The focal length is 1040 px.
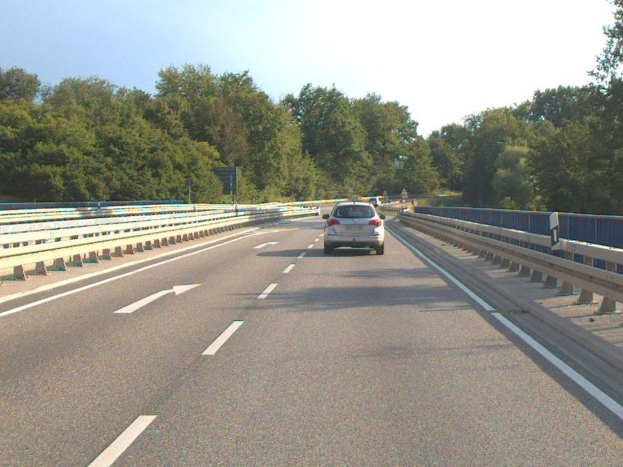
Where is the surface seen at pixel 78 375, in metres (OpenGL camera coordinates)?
(-1.99, -1.16, -9.10)

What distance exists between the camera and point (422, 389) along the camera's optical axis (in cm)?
847

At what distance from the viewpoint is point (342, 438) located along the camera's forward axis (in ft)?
22.5

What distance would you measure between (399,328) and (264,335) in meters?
1.65

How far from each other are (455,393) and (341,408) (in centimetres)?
107

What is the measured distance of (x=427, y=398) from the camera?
8070mm

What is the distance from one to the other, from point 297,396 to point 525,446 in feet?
6.94

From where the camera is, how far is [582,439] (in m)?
6.75

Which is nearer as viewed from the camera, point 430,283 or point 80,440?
point 80,440

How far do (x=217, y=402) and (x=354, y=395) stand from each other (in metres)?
1.08

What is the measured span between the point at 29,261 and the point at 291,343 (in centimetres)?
1270

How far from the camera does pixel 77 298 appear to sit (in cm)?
1553

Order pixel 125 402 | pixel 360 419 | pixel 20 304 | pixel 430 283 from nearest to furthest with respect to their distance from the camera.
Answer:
1. pixel 360 419
2. pixel 125 402
3. pixel 20 304
4. pixel 430 283

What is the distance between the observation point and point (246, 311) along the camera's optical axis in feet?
46.1

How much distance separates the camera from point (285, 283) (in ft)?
59.0

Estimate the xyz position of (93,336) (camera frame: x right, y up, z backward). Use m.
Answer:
(-2.35, -1.06, -11.50)

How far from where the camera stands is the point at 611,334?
10998 millimetres

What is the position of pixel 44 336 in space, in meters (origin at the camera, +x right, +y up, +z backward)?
(-2.86, -1.06, -11.43)

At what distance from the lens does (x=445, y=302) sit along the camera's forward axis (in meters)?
15.3

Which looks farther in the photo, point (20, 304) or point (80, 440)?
point (20, 304)

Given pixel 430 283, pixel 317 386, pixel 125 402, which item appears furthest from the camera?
pixel 430 283

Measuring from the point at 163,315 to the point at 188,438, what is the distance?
6.95 m

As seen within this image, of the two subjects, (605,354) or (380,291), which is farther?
(380,291)
